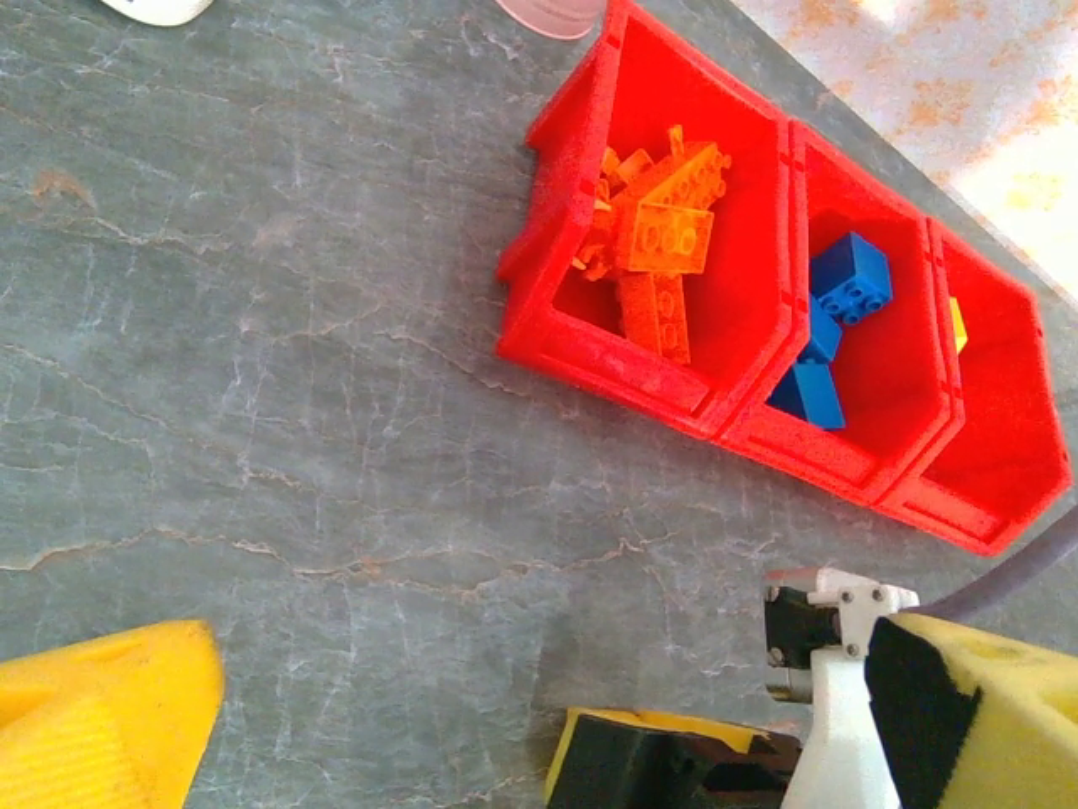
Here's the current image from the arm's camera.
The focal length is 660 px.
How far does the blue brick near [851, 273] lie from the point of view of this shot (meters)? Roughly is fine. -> roughly 0.38 meters
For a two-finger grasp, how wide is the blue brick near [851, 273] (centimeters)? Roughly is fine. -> roughly 5 centimeters
